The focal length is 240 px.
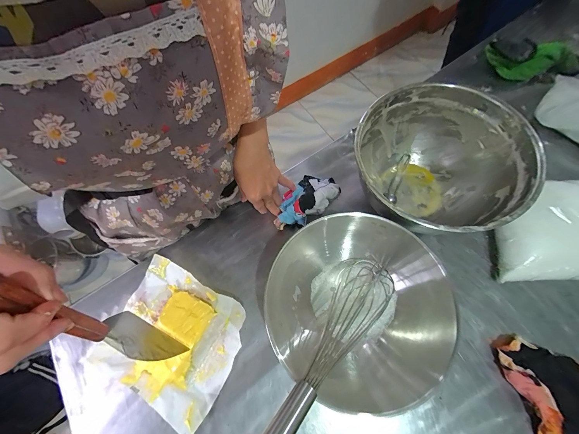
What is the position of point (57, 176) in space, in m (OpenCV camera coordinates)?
(-0.171, -0.030, 0.181)

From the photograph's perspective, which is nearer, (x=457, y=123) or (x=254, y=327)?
(x=254, y=327)

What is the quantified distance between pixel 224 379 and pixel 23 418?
1272 mm

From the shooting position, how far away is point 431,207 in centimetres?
46.8

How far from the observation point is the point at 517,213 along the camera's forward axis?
1.018 ft

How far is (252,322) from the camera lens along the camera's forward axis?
399mm

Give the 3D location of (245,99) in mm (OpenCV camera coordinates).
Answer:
(-41, -108, 226)

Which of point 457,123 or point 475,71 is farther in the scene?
point 475,71

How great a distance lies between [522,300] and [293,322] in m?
0.38

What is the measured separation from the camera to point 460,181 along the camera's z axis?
459mm

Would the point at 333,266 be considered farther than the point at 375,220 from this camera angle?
Yes

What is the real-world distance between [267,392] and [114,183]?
0.35 m

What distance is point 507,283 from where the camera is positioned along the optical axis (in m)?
0.41

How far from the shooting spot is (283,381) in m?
0.36

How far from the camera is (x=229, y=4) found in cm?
16.6

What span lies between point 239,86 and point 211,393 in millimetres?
415

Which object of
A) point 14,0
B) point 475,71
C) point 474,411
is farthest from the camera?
point 475,71

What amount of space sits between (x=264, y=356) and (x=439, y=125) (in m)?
0.51

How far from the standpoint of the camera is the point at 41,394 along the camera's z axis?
1043mm

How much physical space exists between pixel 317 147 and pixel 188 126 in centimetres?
122.4

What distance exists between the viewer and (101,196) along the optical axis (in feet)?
1.02

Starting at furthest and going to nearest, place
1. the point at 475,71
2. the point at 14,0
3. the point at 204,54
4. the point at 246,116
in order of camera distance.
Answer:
the point at 475,71, the point at 246,116, the point at 204,54, the point at 14,0

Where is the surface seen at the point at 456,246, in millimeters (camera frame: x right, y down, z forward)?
(308, 54, 450)
